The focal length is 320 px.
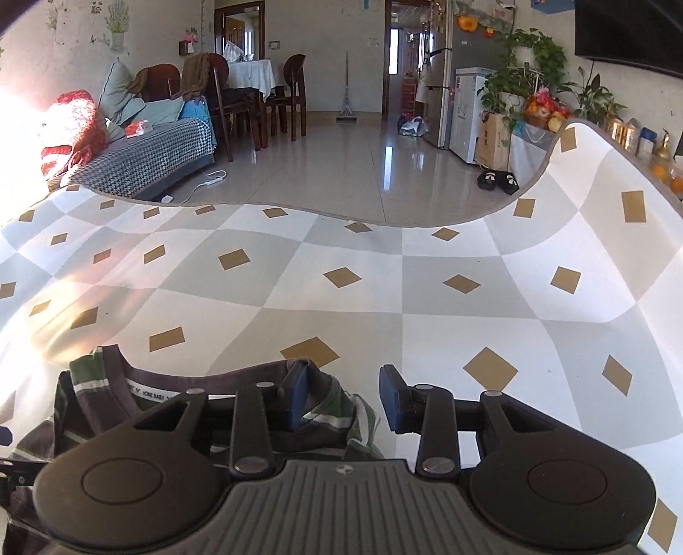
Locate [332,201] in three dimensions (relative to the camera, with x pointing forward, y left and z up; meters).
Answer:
(1.450, 0.052, 0.446)

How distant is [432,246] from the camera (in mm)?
563

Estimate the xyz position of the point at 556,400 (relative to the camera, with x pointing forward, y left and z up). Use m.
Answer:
(0.238, -0.199, -0.098)

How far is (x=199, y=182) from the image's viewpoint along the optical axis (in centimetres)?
163.2

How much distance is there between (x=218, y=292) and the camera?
415mm

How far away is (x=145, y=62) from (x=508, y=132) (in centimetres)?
272.7

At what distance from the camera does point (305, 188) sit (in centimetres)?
156.9

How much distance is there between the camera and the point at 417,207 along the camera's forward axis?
1415 mm

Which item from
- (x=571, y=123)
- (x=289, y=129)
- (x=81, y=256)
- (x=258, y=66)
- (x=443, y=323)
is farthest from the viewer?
(x=289, y=129)

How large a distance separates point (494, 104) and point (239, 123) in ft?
6.634

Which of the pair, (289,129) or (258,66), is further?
(289,129)

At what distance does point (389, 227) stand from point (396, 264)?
163 mm

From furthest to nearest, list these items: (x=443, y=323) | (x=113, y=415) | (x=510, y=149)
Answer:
(x=510, y=149) → (x=443, y=323) → (x=113, y=415)

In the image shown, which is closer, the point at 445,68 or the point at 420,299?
the point at 420,299

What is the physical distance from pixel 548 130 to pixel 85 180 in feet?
7.163

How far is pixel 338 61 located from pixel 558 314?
4663 millimetres

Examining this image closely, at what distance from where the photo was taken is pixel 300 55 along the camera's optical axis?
2.209m

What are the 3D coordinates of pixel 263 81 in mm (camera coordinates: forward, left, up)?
(2015, 629, 1674)

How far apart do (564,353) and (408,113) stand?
12.029 ft

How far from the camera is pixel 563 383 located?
0.831ft

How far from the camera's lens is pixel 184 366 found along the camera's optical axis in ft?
0.918

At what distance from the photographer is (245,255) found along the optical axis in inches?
19.32
